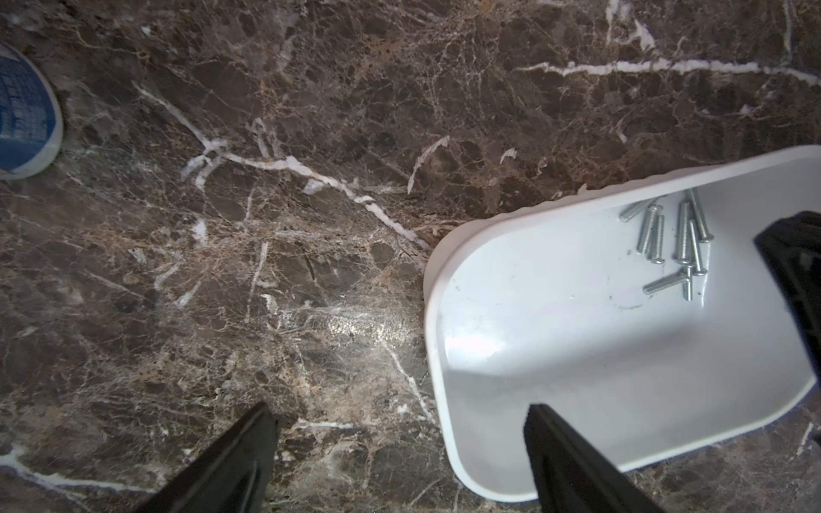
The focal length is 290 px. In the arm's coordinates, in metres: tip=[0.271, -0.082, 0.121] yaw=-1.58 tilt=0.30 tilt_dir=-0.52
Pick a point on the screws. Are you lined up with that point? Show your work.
Screws: at (681, 238)
Spot straight below the gripper: (378, 299)
Error right in the image ≈ 0.228 m
Error up in the image ≈ 0.037 m
Image right, in the arm's axes = (cos(yaw), sin(yaw)) = (cos(-1.58), sin(-1.58)) = (-0.009, -1.000)
Image up, in the arm's axes = (-sin(yaw), cos(yaw)) = (1.000, -0.009)
Move = error right · image right + error up · image up = 0.228 · (-0.009, -1.000) + 0.037 · (1.000, -0.009) = (0.035, -0.228) m
Target = tip + move = (0.271, -0.082) + (0.035, -0.228) = (0.306, -0.310) m
Length of the move = √(0.035² + (-0.228)²) = 0.231 m
Lined up (within 0.02 m)? 0.231 ≥ 0.02, so no
